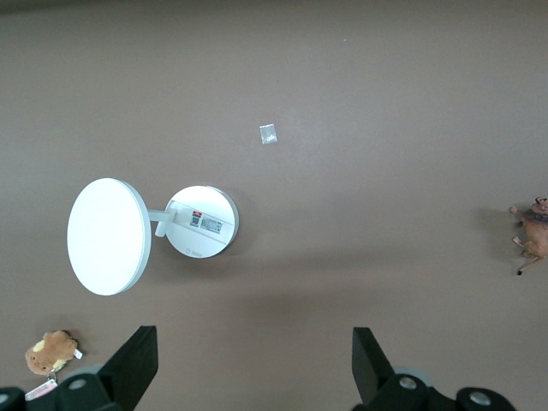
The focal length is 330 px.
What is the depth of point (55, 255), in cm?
58.9
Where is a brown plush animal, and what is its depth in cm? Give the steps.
Pixel: (50, 354)
Edges: (40, 342), (62, 365)
Apparent span = sqrt((62 - 40)^2 + (365 - 342)^2) = 32 px
Physical span ≈ 5.6 cm
Depth = focal length * physical span / apparent span = 330 * 5.6 / 32 = 57.7 cm
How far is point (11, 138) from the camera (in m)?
0.580
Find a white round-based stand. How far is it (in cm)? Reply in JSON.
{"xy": [109, 233], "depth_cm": 32.8}
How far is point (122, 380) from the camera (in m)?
0.117
